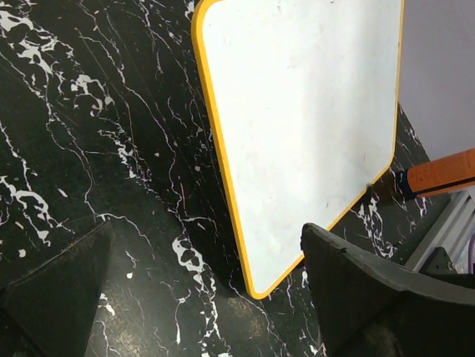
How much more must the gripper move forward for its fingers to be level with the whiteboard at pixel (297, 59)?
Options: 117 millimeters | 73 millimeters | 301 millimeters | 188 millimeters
188 millimeters
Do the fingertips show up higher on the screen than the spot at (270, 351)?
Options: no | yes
yes
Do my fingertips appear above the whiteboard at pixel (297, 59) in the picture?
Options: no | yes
no
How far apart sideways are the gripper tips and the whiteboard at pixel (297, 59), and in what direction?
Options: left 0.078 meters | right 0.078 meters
right 0.078 meters
